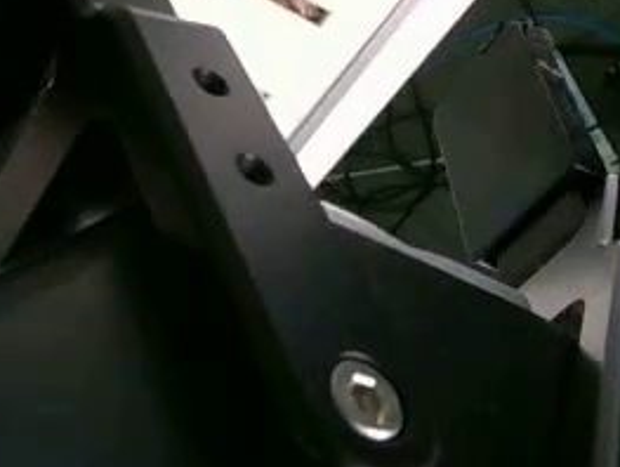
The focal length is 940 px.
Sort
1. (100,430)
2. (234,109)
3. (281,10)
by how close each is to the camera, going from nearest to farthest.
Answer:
(100,430) < (234,109) < (281,10)

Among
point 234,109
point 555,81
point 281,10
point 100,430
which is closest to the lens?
point 100,430

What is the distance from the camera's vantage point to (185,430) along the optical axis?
0.232 ft

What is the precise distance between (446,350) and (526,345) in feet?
0.04

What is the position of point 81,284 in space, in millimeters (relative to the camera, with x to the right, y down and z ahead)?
(-18, 4, 75)

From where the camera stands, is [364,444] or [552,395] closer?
[364,444]

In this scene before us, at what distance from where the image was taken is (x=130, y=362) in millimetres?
72

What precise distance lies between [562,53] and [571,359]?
124.2cm

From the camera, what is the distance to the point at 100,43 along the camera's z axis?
90 millimetres

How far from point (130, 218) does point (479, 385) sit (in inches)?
1.42

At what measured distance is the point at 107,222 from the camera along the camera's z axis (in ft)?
0.27

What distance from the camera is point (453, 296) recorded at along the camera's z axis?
0.323ft

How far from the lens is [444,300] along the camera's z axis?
3.83 inches

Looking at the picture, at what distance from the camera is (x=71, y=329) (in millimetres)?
72

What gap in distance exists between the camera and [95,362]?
71 millimetres

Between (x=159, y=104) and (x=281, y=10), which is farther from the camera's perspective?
(x=281, y=10)

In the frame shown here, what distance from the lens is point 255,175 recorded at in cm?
8.7

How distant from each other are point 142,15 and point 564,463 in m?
0.06

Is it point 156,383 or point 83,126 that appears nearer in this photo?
point 156,383

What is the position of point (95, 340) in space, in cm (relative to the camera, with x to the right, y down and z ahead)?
(-1.6, 0.8, 7.2)

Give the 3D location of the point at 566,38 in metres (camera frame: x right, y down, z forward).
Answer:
(0.346, -0.263, 1.260)

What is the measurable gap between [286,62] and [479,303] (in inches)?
9.22
